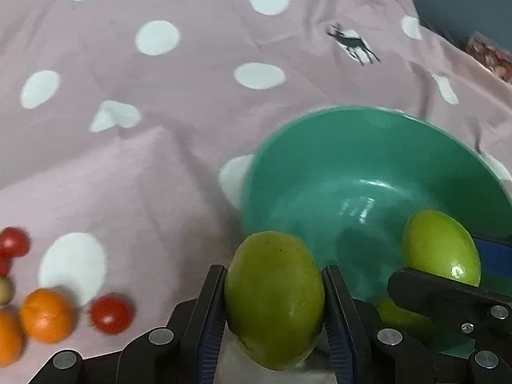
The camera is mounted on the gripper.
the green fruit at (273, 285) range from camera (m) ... 0.094
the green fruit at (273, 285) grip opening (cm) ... 3.1
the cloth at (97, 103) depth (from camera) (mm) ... 367
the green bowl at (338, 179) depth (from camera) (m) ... 0.296
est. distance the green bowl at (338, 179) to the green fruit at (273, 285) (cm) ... 21.3
